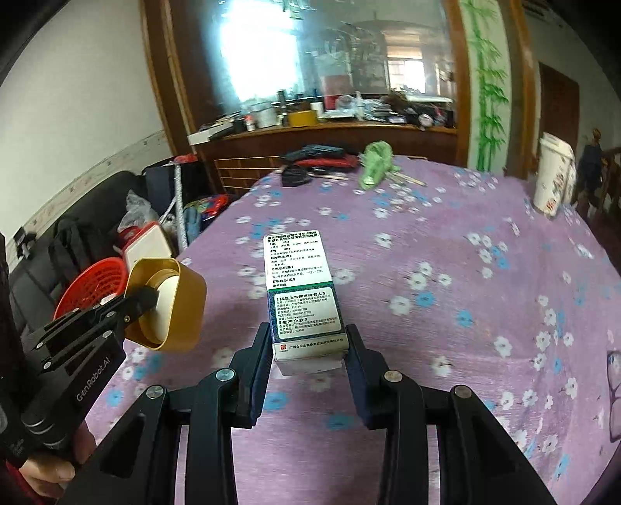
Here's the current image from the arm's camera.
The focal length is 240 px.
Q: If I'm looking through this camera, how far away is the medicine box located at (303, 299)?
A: around 4.5 inches
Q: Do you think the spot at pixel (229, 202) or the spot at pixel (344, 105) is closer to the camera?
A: the spot at pixel (344, 105)
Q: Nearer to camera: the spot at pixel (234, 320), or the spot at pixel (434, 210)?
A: the spot at pixel (234, 320)
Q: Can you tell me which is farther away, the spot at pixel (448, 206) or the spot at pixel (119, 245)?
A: the spot at pixel (119, 245)
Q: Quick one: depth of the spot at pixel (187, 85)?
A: around 33.4 inches
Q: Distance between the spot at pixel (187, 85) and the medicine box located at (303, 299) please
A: around 53.5 inches
